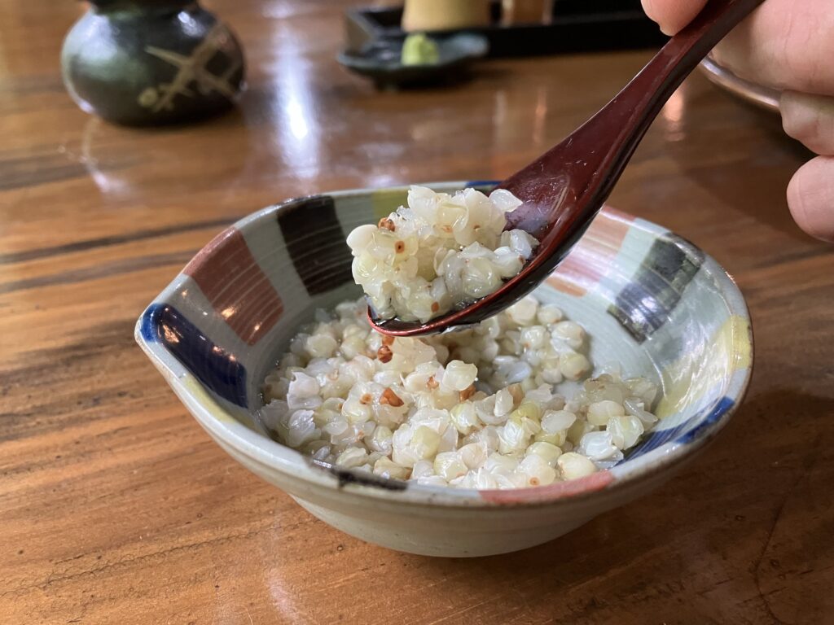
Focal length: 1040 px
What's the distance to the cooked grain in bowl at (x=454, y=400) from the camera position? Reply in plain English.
Approximately 21cm.
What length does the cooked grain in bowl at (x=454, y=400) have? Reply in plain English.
8cm, roughly.
